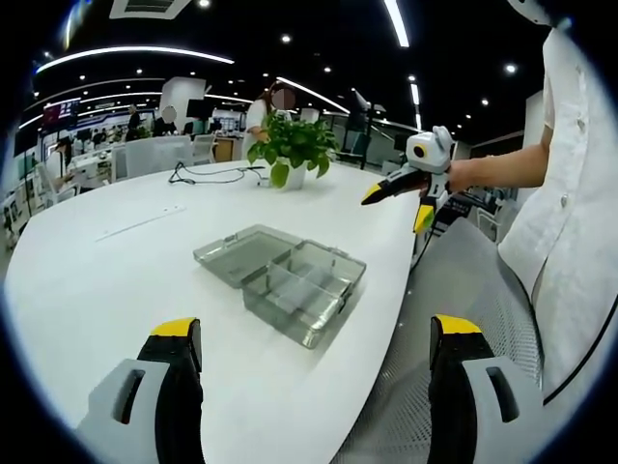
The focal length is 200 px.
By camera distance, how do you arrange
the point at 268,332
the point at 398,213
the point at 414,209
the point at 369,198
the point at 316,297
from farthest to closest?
the point at 414,209, the point at 398,213, the point at 369,198, the point at 316,297, the point at 268,332

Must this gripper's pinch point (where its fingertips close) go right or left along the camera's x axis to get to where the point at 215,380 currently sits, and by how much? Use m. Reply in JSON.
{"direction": "left", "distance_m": 0.103}

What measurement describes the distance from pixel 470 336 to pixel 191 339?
0.14m

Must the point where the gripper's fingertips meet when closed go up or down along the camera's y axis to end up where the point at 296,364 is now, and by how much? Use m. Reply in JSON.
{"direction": "down", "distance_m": 0.089}

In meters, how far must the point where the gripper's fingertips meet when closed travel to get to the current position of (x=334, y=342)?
0.14

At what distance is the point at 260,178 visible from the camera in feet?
2.92

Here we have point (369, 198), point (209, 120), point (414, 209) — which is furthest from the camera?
point (209, 120)

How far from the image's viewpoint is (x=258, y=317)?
0.24 m

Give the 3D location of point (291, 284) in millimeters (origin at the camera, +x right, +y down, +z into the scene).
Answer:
(-31, 74, 275)

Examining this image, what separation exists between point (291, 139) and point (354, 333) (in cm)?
66.0

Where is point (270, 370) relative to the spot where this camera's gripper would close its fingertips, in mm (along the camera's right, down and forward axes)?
(-49, 90, 61)

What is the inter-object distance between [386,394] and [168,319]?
282 millimetres

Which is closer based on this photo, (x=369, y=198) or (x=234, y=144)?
(x=369, y=198)

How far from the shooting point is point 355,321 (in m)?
0.26

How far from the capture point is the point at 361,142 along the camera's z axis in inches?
80.31

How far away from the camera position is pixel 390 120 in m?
4.73

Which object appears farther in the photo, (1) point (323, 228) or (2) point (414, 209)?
(2) point (414, 209)

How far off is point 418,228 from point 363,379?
217mm

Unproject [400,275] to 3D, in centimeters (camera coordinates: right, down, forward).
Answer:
(17.6, 8.9, 38.0)

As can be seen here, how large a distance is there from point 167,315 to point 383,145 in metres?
5.60

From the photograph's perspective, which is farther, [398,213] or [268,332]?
[398,213]

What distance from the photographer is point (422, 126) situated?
4.46 meters

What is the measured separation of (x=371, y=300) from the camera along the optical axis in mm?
306

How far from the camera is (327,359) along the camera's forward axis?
20.2cm

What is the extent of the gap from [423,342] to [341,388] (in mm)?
124

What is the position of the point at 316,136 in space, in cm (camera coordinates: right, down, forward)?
(1.1, -34.6, 69.1)

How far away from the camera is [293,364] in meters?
0.19
